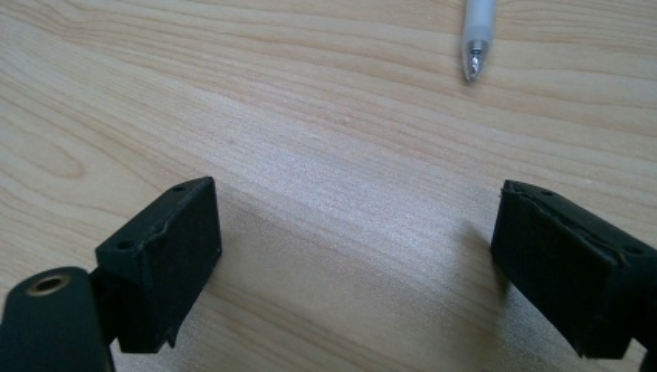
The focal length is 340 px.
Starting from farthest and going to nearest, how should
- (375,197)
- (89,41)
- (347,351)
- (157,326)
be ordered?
(89,41)
(375,197)
(347,351)
(157,326)

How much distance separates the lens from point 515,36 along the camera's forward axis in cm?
14.3

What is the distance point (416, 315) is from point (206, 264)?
2.27 inches

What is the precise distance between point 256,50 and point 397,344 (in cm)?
12.0

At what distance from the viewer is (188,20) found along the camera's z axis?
146 mm

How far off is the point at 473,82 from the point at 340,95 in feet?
0.173

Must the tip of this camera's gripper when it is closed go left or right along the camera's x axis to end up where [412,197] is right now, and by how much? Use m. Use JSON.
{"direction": "right", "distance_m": 0.019}

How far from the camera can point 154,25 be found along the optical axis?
0.144 meters

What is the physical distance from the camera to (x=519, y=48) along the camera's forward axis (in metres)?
0.140

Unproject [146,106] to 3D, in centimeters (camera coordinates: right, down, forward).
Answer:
(-6.8, -3.0, 12.5)

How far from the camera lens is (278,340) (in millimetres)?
90

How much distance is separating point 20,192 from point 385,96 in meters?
0.128

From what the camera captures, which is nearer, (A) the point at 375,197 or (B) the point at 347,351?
(B) the point at 347,351

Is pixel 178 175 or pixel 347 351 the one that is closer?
pixel 347 351

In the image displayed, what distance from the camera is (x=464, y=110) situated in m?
0.125

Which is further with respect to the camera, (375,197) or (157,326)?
(375,197)

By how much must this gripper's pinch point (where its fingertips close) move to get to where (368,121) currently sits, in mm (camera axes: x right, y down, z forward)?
(6, -30, 10)

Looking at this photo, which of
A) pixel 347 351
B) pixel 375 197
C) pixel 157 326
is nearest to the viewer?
pixel 157 326

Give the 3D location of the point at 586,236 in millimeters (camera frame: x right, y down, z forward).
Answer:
(49, 10, 63)

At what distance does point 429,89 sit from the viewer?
0.426 feet

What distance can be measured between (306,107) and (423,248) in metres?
0.065

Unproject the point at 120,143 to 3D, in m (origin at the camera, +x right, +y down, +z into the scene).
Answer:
(-0.073, -0.015, 0.118)

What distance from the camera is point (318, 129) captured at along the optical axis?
121mm

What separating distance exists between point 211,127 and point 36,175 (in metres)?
0.059

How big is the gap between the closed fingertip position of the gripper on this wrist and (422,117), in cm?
4.2

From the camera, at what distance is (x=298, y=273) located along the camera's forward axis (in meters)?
0.098

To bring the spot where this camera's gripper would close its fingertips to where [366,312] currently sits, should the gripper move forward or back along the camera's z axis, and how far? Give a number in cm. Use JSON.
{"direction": "back", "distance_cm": 1.9}
